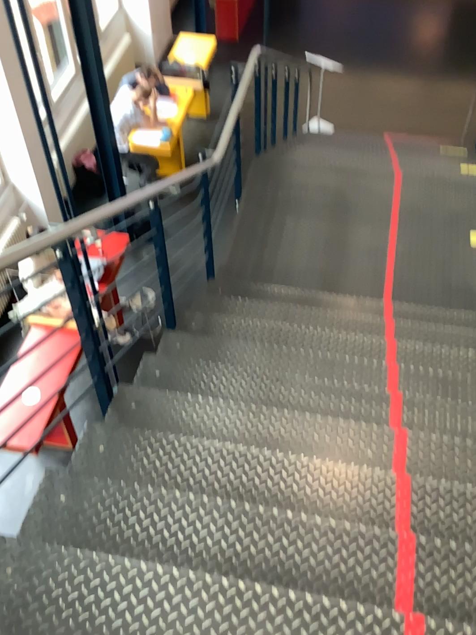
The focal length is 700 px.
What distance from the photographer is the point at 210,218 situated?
4711 mm

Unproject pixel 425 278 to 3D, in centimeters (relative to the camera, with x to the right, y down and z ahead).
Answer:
(126, -26, 471)

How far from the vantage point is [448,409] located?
306 centimetres

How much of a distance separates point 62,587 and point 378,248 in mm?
3556

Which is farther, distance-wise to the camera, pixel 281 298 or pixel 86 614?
pixel 281 298

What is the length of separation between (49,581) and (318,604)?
27.8 inches

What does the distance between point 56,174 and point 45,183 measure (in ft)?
0.25

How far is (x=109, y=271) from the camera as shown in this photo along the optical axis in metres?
2.80

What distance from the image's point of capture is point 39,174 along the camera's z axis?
2.28 metres

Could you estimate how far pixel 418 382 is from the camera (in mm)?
3339

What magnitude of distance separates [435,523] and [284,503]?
48 cm

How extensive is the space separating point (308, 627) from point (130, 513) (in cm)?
67

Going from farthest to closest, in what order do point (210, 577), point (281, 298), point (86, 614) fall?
1. point (281, 298)
2. point (210, 577)
3. point (86, 614)

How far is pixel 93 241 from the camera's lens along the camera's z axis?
103 inches

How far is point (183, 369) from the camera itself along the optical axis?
3.22 metres

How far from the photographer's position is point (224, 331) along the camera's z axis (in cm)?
377

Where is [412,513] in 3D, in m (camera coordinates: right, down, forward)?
(0.56, 0.63, 2.28)

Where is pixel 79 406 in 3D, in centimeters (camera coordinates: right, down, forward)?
(-58, 33, 261)

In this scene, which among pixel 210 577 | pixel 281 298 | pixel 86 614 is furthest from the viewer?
pixel 281 298

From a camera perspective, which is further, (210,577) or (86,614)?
(210,577)

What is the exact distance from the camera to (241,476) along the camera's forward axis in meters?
2.45

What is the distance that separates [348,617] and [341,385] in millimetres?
1476
